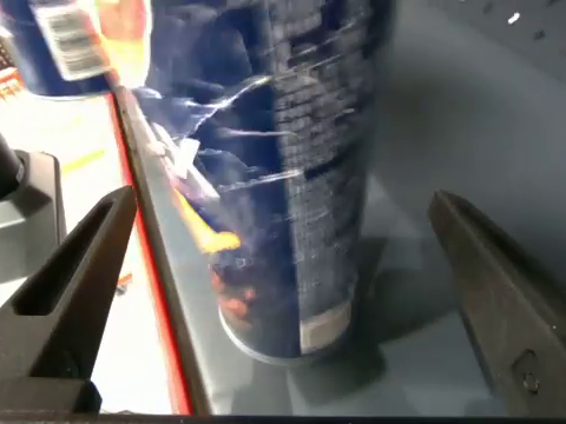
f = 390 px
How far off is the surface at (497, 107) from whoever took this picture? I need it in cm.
25.9cm
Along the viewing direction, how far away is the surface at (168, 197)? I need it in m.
0.240m
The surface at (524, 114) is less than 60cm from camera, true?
Yep
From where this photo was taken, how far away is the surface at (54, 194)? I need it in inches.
18.0in
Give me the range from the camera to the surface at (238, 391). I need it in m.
0.169m
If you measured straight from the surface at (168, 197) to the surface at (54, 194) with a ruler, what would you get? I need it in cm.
30.2cm
